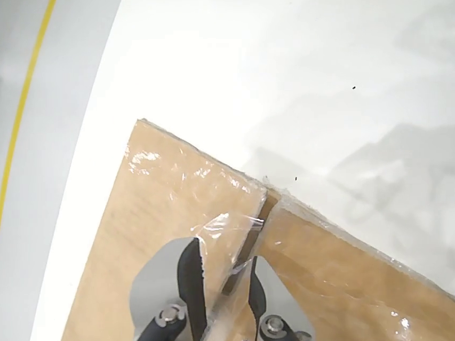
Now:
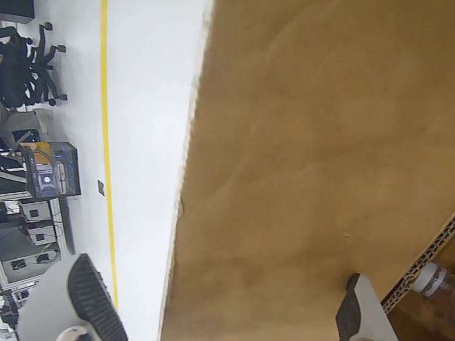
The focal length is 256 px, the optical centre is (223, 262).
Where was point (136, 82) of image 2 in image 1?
[52, 119]
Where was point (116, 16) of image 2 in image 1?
[46, 59]
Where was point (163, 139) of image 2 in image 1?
[69, 174]
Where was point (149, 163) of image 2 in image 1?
[50, 195]
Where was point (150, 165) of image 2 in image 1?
[50, 197]
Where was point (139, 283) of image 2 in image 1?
[15, 323]
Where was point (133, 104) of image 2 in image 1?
[45, 138]
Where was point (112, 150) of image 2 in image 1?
[13, 176]
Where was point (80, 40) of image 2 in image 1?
[6, 69]
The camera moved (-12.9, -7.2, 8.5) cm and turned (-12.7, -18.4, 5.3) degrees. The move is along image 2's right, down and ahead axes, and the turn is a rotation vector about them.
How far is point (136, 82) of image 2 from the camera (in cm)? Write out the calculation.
Match in image 1: (52, 119)
Lens distortion: too large to triangulate
Depth ≈ 143.3 cm
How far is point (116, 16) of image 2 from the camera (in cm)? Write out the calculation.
Match in image 1: (46, 59)
Lens distortion: too large to triangulate
Depth ≈ 139.2 cm
